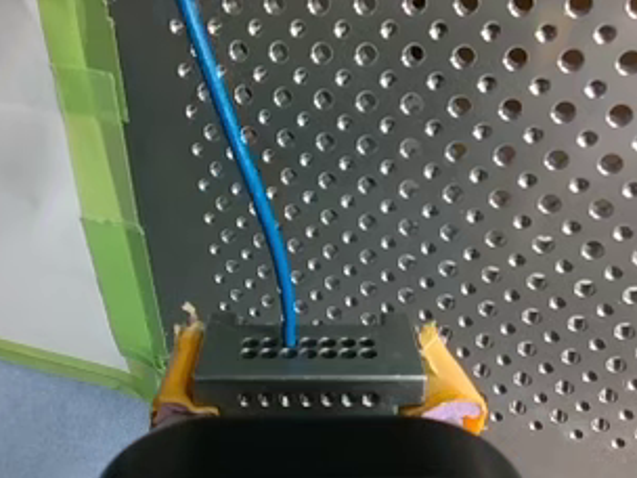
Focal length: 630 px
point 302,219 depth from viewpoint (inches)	12.7
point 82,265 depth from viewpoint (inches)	15.9
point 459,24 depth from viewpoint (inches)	9.9
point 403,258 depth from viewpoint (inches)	12.5
